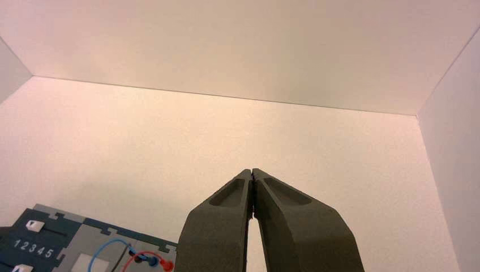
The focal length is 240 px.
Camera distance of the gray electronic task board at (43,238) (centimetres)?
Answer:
It's roughly 36.3 centimeters from the lens.
